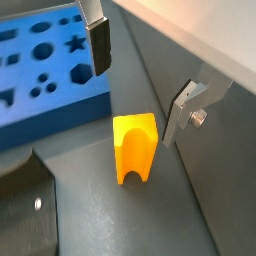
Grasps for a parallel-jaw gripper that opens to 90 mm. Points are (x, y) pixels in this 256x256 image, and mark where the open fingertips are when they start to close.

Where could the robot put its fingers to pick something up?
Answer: [[104, 155], [162, 140]]

